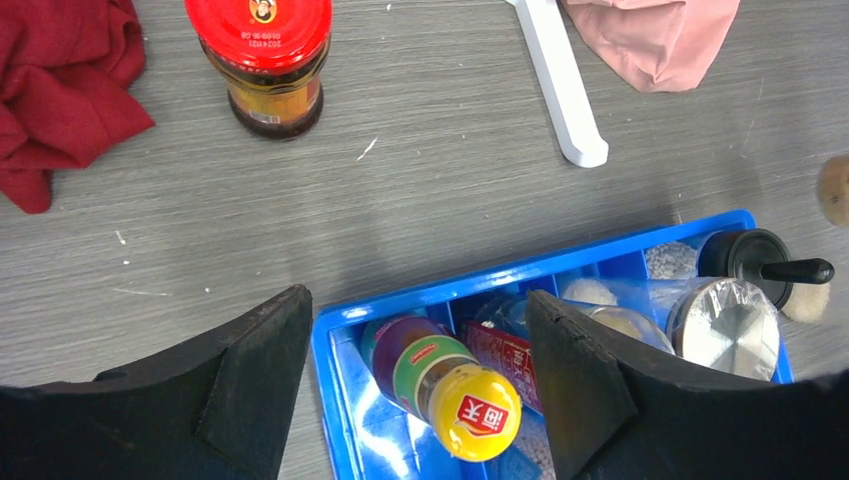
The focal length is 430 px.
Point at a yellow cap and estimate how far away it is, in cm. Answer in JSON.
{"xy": [476, 402], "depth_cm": 15.4}
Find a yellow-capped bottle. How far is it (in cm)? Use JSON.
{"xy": [432, 377], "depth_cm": 17.6}
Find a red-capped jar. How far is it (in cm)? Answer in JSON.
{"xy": [263, 35], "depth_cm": 20.0}
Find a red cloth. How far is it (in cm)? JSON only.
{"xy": [72, 47], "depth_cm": 26.4}
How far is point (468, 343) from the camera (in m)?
0.292
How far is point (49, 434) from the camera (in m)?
0.049
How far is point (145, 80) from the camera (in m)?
0.308
